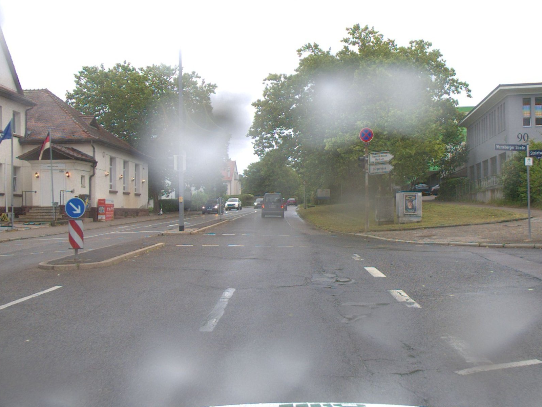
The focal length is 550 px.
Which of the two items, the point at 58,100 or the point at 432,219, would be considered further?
the point at 58,100

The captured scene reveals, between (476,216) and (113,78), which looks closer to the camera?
(476,216)

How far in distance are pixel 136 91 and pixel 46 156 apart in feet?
56.5

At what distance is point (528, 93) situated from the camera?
39.7 m

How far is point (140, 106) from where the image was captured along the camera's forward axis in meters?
51.0

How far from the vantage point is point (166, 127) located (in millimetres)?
57773

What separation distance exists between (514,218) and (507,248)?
9233 mm

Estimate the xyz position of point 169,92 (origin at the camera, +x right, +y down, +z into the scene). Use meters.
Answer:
(-9.62, -10.11, 52.52)

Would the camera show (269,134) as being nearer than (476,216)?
No

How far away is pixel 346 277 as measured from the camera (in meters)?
10.7

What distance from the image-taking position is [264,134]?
46464mm

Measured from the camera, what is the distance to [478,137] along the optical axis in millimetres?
50997

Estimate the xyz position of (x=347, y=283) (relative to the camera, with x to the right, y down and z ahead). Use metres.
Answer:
(1.40, 1.40, 9.99)

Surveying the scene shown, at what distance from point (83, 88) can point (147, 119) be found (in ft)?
22.4

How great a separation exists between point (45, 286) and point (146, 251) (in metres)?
5.04

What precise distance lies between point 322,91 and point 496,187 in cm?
1432

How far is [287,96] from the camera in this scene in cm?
4211

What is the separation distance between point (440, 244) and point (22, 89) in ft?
125

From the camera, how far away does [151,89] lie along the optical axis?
5579 centimetres

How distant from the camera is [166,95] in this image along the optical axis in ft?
172

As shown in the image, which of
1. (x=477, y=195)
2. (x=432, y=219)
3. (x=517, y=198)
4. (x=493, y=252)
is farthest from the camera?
(x=477, y=195)

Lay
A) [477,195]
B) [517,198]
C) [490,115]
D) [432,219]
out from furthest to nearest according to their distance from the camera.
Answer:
1. [490,115]
2. [477,195]
3. [517,198]
4. [432,219]

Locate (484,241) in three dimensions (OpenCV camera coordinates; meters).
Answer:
(6.90, 1.19, 17.44)
